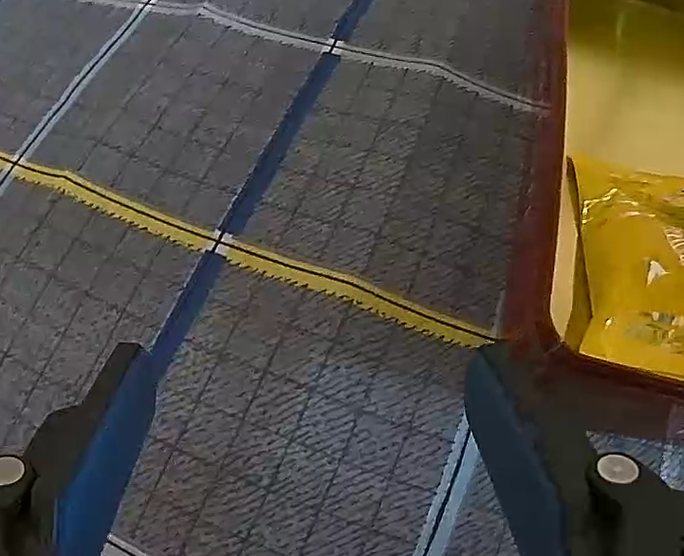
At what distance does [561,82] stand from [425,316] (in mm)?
89

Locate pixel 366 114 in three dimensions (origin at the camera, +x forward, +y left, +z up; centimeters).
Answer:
(22.8, -1.0, 6.5)

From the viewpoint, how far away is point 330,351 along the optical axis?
0.607 feet

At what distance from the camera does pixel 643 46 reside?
25.1cm

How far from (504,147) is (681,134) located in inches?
3.59

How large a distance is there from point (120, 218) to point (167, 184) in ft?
0.073

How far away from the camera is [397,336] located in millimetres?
188

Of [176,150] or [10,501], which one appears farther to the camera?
[176,150]

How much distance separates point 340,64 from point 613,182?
12.5 centimetres

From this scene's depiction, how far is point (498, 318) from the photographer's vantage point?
0.191 meters

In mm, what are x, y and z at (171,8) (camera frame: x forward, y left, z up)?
(258, 84, 132)

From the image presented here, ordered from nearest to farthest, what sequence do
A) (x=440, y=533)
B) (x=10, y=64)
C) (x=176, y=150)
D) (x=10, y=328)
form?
(x=440, y=533)
(x=10, y=328)
(x=176, y=150)
(x=10, y=64)

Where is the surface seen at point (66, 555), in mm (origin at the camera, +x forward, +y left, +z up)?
(66, 36, -38)

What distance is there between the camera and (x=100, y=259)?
0.648ft

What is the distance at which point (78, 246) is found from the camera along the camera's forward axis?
0.653ft

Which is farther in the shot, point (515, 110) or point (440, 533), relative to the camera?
point (515, 110)

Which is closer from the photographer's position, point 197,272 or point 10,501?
point 10,501

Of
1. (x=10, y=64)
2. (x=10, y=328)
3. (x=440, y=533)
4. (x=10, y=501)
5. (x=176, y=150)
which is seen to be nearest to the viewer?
(x=10, y=501)

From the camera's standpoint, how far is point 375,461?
170 mm

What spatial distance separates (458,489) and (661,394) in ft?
0.216

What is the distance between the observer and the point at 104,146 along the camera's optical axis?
21.9cm

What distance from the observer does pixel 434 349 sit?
0.609 ft

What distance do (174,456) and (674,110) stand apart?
252 mm
